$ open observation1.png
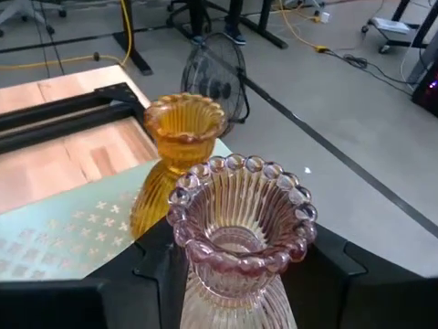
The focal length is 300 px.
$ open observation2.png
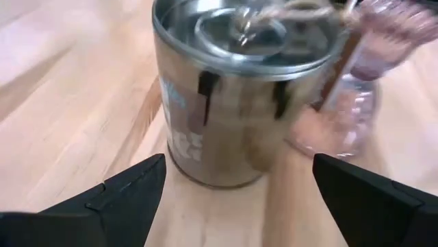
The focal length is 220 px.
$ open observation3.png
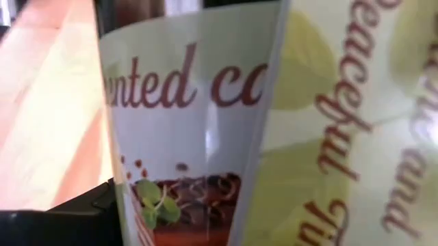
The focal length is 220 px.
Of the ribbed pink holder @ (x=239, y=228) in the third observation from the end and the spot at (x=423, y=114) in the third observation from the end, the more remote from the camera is the spot at (x=423, y=114) in the third observation from the end.
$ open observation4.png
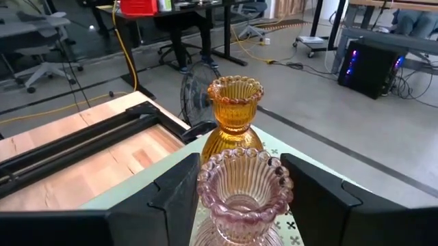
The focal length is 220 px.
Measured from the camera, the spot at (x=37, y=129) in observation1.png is 17.5 inches away.
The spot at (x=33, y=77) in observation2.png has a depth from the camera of 7.0 inches.
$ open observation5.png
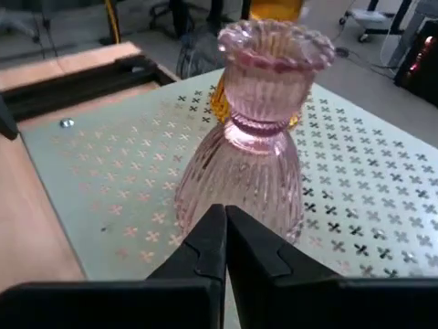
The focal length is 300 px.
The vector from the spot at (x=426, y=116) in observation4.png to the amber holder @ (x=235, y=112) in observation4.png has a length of 101.1 inches.
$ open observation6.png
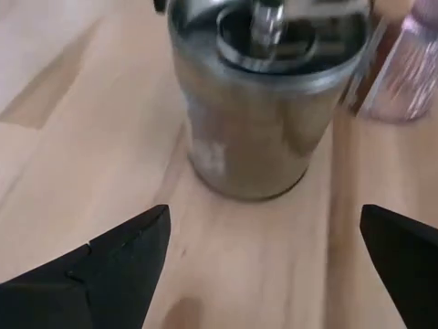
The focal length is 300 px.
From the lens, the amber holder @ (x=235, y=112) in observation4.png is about 5.8 inches away.
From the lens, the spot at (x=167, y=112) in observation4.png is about 21.5 inches away.
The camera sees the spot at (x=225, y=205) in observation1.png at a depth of 3.7 inches.
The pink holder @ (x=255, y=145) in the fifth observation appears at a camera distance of 4.8 inches.
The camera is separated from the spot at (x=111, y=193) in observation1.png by 8.3 inches.
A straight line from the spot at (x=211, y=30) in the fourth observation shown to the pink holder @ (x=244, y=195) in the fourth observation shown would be 172.1 inches long.
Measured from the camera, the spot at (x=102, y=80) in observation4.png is 104.0 inches away.
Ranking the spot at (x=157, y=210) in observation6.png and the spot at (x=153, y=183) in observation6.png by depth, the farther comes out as the spot at (x=153, y=183) in observation6.png.
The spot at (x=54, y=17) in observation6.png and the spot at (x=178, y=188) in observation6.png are 7.5 inches apart.
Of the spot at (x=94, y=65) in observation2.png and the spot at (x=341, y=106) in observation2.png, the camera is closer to the spot at (x=341, y=106) in observation2.png.
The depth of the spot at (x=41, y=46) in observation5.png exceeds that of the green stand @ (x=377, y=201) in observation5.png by 91.3 inches.
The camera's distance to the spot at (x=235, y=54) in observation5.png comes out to 3.8 inches.
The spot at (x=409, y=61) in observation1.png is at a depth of 108.1 inches.
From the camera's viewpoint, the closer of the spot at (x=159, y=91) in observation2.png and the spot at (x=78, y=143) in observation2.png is the spot at (x=78, y=143) in observation2.png.
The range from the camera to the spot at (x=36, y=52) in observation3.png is 10.4 inches.
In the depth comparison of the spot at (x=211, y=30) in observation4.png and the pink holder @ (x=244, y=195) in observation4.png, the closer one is the pink holder @ (x=244, y=195) in observation4.png.
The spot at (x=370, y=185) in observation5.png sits 7.0 inches from the camera.
